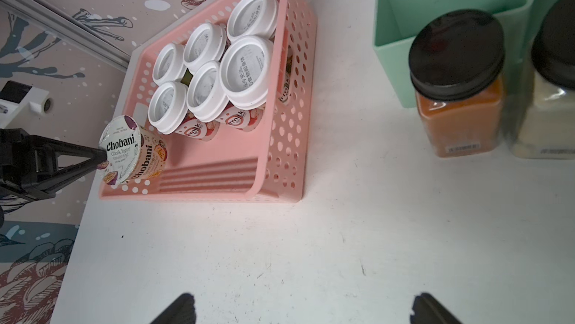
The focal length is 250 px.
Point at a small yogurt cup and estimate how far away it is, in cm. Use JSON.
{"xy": [135, 149], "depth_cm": 36.2}
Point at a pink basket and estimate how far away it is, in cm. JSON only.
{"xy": [243, 164], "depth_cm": 33.8}
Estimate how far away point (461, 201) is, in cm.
19.7
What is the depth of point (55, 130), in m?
0.629
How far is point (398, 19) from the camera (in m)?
0.217
